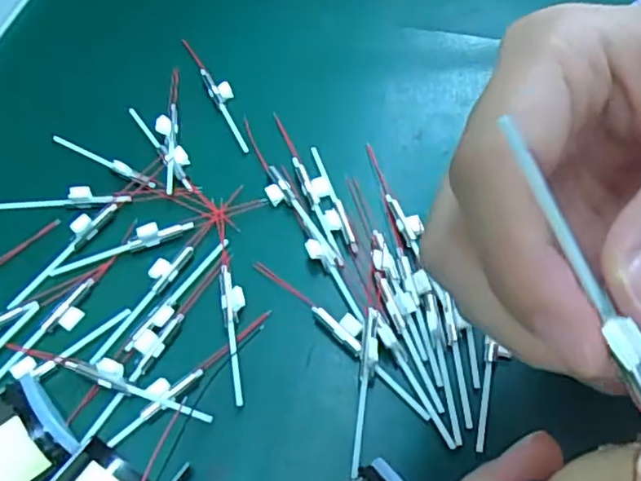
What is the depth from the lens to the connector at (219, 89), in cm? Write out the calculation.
Edges: (183, 38), (248, 152)
True size across the view ≈ 6.6 cm
Size in the image = √((248 − 183)² + (152 − 38)²) = 131 px
Focal length ≈ 630 px
Distance = focal length × true size ÷ size in the image = 630 × 6.6 ÷ 131 = 31.7 cm
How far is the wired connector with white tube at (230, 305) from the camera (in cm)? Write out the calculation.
Edges: (220, 225), (239, 407)
True size across the view ≈ 7.2 cm
Size in the image = √((239 − 220)² + (407 − 225)²) = 183 px
Distance = focal length × true size ÷ size in the image = 630 × 7.2 ÷ 183 = 24.8 cm
